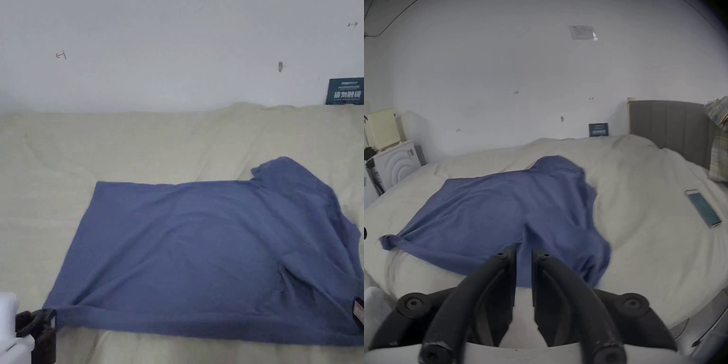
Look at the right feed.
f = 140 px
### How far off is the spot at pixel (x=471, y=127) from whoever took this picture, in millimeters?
1167 millimeters

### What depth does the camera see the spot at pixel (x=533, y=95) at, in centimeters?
105.3 centimeters

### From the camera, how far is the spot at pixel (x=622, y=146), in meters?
0.747 meters

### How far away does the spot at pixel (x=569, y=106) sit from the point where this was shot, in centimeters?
109.2 centimeters

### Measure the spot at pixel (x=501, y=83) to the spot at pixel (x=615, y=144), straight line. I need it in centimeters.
100.8 centimeters

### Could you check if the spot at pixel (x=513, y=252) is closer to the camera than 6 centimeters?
no

